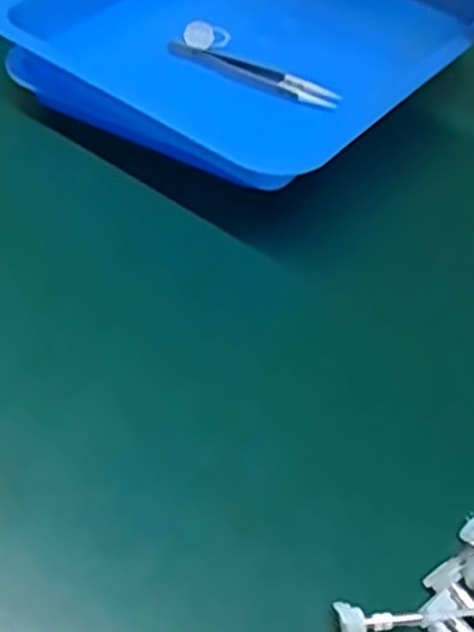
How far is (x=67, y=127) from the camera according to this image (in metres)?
0.58

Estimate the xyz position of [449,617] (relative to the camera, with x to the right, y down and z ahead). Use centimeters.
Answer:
(9.3, 13.2, 35.2)

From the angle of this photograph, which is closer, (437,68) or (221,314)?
(221,314)

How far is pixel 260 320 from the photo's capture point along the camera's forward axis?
1.631ft

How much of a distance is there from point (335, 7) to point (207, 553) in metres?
0.50

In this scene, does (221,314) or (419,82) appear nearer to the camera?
(221,314)

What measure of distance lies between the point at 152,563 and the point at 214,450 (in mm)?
72

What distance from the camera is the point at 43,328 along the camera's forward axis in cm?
45.4

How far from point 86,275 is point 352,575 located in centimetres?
22.9

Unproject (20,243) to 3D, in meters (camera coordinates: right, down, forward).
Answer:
(-0.132, -0.044, 0.498)

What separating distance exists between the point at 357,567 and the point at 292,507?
0.04 meters

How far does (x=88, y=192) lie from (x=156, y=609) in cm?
29.0

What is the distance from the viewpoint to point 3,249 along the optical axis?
0.49 meters

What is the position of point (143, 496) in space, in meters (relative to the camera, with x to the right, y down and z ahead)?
(-0.045, 0.088, 0.388)

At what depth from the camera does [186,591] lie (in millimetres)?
358

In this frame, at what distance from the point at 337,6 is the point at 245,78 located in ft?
0.55

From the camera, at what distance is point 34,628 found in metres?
0.34

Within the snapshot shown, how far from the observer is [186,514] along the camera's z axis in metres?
0.39

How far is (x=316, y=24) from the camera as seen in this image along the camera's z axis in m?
0.71

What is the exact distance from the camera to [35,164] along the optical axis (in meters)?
0.55
